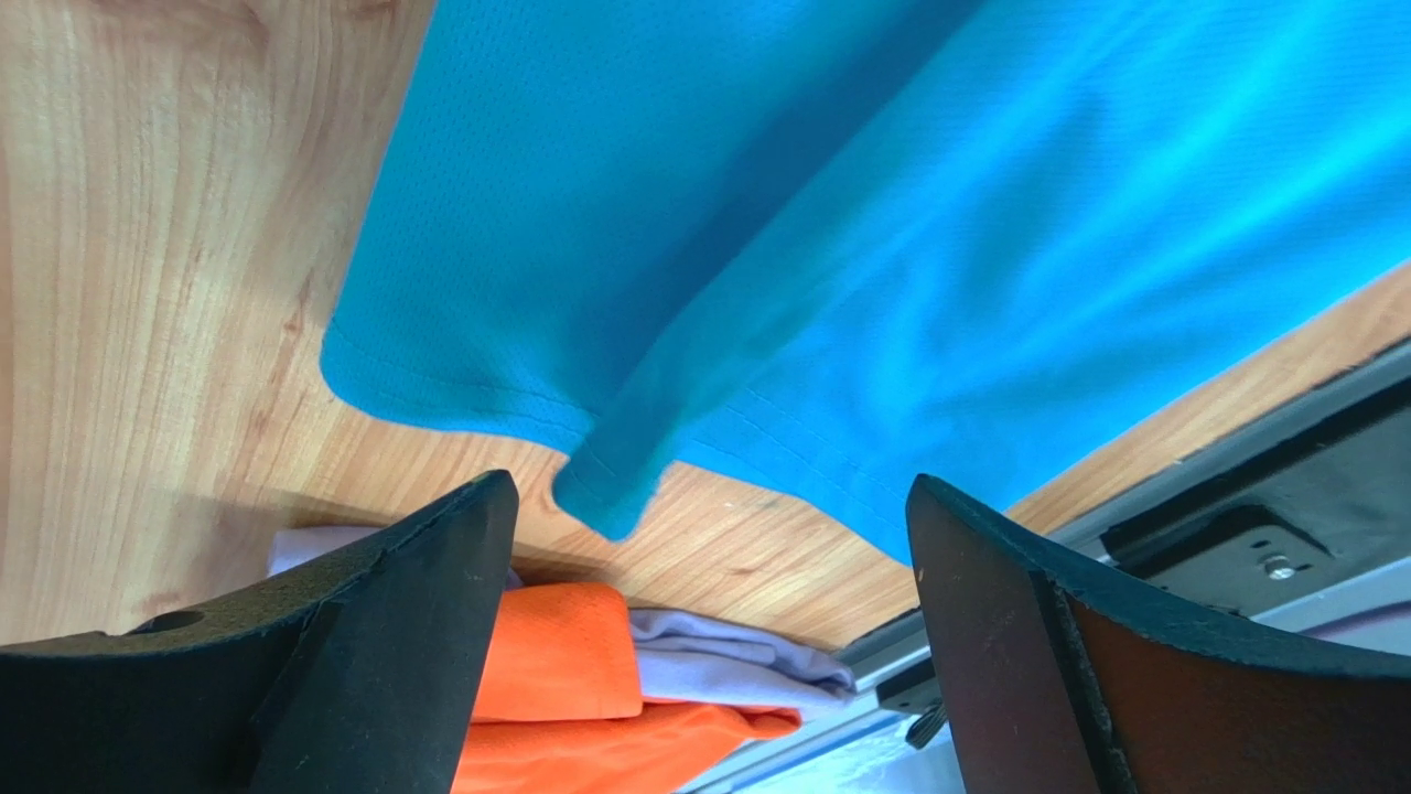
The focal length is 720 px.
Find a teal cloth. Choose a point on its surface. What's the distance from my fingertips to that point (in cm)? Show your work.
Where the fingertips would meet: at (711, 495), depth ≈ 14.9 cm
Teal cloth: at (825, 246), depth ≈ 13.1 cm
Ahead = object depth - fingertip depth = 13.1 - 14.9 = -1.8 cm
Right of the fingertips ≈ 2.1 cm
Down from the fingertips ≈ -4.8 cm
Total distance = sqrt(ahead^2 + right^2 + down^2) = sqrt((-1.8)^2 + 2.1^2 + (-4.8)^2) = 5.5 cm
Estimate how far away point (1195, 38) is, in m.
0.12
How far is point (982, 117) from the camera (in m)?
0.12
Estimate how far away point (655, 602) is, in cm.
27.8
